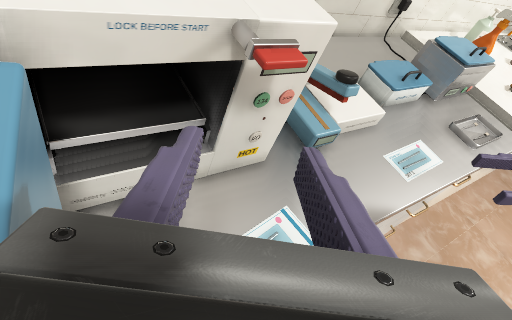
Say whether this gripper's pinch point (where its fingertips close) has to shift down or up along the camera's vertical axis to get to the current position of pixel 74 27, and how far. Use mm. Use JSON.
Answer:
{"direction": "up", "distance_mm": 99}

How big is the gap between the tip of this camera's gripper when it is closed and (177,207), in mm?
76

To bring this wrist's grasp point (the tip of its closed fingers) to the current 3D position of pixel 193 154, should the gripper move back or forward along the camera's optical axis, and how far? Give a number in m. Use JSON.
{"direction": "back", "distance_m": 0.041}

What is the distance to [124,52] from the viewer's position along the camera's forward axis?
273 millimetres

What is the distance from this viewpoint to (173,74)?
503 millimetres

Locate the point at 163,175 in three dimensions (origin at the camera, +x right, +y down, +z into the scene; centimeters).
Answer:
(-3.5, 0.6, 11.6)

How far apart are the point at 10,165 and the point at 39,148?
8.7 centimetres

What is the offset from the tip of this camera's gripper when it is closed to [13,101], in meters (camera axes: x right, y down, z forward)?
(-0.145, -0.033, 0.003)

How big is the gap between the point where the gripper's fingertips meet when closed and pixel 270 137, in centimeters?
34.0

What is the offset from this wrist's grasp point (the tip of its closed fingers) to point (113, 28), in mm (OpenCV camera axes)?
(-112, -104, 65)

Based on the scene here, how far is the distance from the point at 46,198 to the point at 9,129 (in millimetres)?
97

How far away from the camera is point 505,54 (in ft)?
5.143

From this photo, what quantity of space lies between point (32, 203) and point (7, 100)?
6.6 cm

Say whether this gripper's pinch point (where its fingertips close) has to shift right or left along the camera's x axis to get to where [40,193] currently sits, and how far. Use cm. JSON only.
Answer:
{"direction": "left", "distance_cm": 15.7}

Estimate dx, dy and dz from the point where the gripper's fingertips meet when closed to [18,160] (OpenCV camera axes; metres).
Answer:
(-0.131, 0.003, -0.011)

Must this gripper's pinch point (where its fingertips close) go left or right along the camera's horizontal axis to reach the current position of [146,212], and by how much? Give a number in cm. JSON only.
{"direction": "left", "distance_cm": 3.0}

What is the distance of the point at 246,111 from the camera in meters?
0.431

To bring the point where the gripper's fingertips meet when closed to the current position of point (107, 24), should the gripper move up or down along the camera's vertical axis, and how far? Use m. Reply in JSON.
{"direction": "up", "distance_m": 0.106}

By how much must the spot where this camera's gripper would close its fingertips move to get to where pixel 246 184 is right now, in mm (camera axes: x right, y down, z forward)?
(-13, 46, 357)

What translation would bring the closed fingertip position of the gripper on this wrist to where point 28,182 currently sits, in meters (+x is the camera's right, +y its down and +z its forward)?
(-0.140, 0.017, 0.009)
